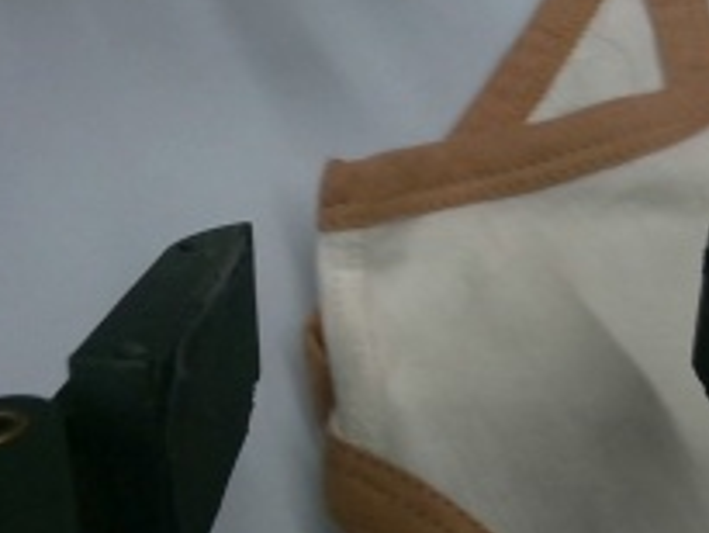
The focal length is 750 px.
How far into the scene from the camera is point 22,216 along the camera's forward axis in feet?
0.474

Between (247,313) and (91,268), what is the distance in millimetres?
60

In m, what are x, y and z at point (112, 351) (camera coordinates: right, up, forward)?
(-0.021, -0.007, 0.068)

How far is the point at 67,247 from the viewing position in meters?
0.141

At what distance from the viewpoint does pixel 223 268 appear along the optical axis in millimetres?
85

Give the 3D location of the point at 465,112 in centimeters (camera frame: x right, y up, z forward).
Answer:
(2.2, 3.0, 14.4)

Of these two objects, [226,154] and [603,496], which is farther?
[226,154]

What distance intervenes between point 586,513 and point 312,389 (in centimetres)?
4.8

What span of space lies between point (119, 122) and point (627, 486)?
11.4cm

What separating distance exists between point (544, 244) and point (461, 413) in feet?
0.111

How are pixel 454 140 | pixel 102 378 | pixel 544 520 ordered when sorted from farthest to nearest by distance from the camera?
pixel 454 140, pixel 544 520, pixel 102 378

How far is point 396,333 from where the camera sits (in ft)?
0.426

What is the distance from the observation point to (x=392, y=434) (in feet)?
0.407

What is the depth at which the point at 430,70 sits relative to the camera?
0.149 m

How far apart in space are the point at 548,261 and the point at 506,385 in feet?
0.077

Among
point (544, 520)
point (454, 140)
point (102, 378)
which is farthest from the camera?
point (454, 140)

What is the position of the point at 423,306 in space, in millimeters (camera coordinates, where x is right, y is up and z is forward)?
(12, -7, 131)

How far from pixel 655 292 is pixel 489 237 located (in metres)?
0.030

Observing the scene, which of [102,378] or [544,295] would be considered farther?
[544,295]

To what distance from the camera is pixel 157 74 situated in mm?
154

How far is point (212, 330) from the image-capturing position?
78mm

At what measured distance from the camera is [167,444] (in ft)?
0.219

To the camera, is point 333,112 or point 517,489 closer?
point 517,489
